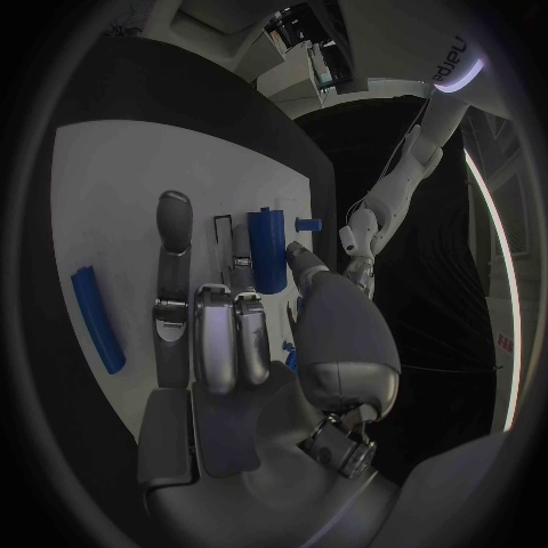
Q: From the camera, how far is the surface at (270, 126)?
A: 7.5 inches
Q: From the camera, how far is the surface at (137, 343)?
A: 3.1 inches
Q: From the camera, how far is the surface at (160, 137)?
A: 3.2 inches
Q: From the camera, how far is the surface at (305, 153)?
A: 12.0 inches
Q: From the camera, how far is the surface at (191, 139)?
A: 4.0 inches
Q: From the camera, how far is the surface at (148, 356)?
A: 3.4 inches
